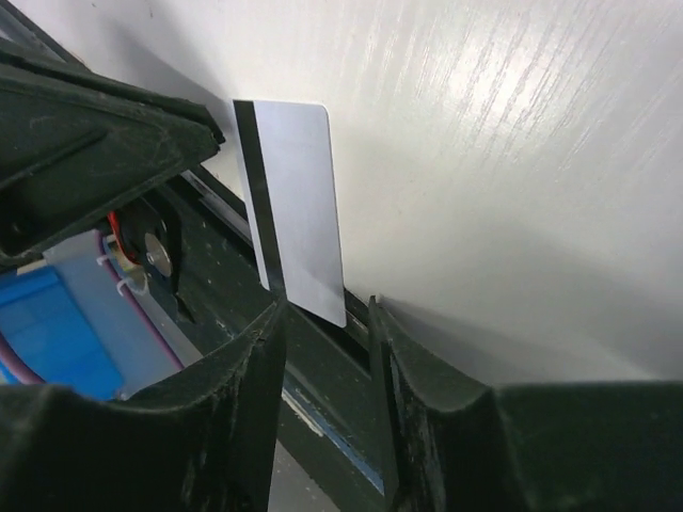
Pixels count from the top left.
1. Please identify which of the surface at (x=224, y=494) and the surface at (x=148, y=261) is nearest the camera.
The surface at (x=224, y=494)
2. So how far away from us is the surface at (x=586, y=117) in this picture? Give it in centimetres.
8.3 centimetres
3. Tell me the distance from the viewpoint to the surface at (x=227, y=245). Give it in centimetres.
21.3 centimetres
